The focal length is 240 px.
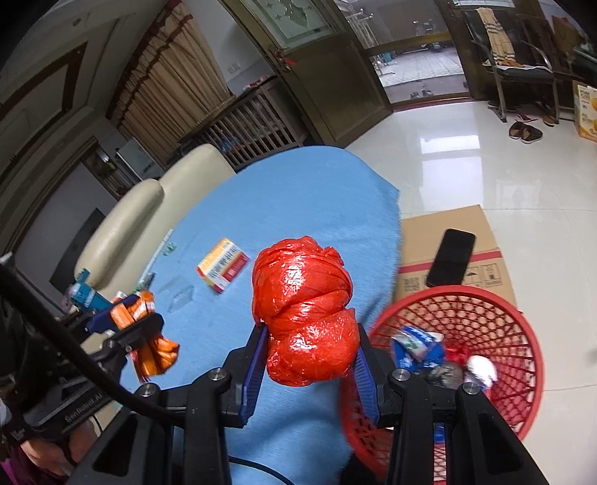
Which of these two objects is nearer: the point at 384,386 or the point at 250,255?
the point at 384,386

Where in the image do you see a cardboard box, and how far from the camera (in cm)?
[480, 239], 39.0 cm

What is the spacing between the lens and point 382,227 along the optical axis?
1.043 ft

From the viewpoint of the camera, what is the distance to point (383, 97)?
1.990m

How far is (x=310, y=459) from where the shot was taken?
0.578ft

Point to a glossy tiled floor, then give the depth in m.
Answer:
(498, 164), 1.002 m

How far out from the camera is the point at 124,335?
0.129m

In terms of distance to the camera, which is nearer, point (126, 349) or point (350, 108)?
point (126, 349)

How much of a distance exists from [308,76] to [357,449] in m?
2.068

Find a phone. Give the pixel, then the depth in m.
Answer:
(451, 259), 0.395 m

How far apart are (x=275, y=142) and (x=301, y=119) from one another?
33.6 cm

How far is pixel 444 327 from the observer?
277 millimetres

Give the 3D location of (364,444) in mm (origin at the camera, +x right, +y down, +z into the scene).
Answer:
(69, 211, 183)

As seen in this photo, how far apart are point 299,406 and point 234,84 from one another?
3.169 meters

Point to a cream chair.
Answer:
(144, 207)

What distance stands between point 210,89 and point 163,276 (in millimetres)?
2937

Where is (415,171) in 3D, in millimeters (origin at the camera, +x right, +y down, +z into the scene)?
(722, -459, 1347)

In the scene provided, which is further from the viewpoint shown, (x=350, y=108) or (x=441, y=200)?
(x=350, y=108)

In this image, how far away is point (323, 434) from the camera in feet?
0.658

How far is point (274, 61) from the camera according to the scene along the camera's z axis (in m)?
1.421

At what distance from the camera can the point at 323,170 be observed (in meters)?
0.519
